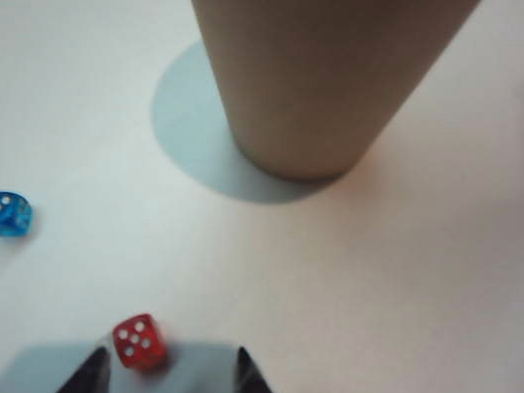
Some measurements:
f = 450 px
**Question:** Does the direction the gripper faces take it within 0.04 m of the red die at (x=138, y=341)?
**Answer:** yes

